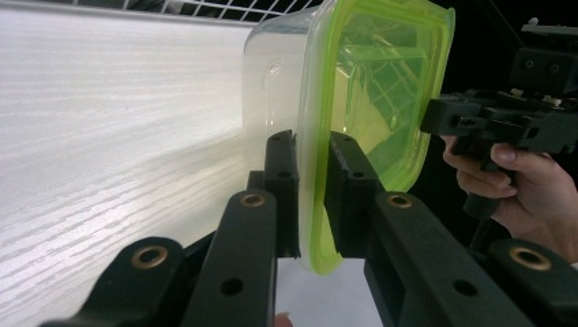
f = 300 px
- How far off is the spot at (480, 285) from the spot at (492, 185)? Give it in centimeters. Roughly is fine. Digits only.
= 24
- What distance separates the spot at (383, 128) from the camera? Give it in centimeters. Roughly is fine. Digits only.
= 20
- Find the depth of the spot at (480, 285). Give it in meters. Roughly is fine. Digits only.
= 0.05
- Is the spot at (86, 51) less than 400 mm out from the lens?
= Yes
